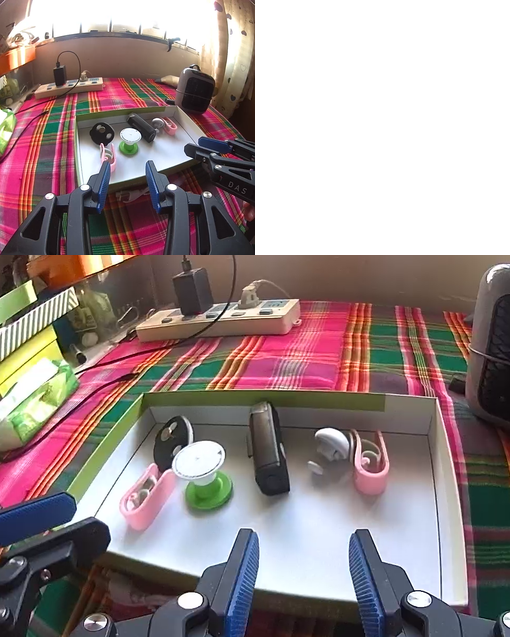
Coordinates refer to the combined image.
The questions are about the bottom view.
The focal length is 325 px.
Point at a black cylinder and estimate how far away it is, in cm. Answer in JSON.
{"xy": [269, 452], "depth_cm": 19.7}
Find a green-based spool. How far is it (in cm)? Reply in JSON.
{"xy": [204, 476], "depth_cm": 18.3}
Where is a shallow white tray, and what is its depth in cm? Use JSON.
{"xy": [448, 472], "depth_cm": 16.9}
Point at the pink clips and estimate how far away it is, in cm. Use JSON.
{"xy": [143, 499], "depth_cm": 20.3}
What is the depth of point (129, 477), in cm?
23.1
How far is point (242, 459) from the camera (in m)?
0.23
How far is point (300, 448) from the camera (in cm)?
23.6
